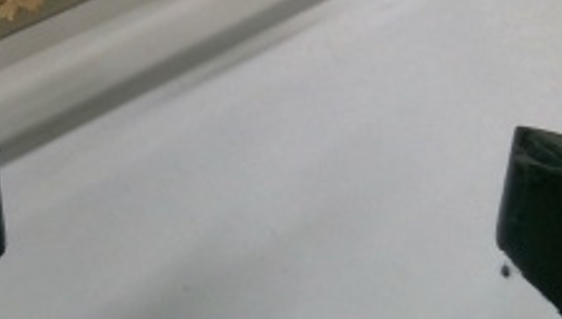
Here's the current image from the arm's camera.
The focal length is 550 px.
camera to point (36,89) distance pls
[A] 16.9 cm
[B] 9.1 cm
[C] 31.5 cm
[A]

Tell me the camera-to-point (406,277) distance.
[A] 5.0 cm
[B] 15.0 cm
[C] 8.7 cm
[B]

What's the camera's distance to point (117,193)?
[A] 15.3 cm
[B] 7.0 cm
[A]

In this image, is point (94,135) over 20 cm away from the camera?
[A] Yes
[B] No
[B]

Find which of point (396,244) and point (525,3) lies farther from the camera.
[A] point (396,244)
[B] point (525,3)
[B]

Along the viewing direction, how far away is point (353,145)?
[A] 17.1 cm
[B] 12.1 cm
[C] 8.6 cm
[A]

